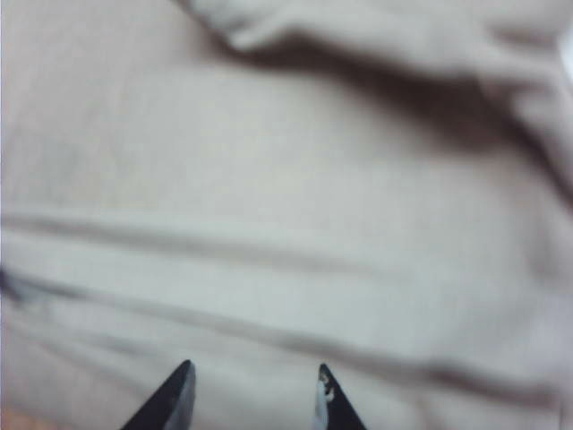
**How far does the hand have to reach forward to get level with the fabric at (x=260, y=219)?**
10.2 cm

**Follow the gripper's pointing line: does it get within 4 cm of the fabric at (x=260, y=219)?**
yes

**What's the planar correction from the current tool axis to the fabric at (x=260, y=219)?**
0.8 cm to the left / 2.2 cm down

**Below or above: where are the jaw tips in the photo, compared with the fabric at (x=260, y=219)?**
below

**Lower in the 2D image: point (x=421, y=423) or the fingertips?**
point (x=421, y=423)

